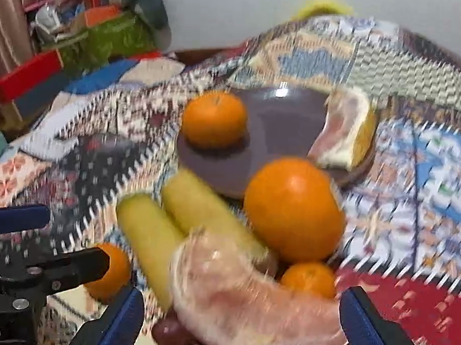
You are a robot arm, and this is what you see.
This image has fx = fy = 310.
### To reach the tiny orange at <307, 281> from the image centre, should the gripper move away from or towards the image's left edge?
away from

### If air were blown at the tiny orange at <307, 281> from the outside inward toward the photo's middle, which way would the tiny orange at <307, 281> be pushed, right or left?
left

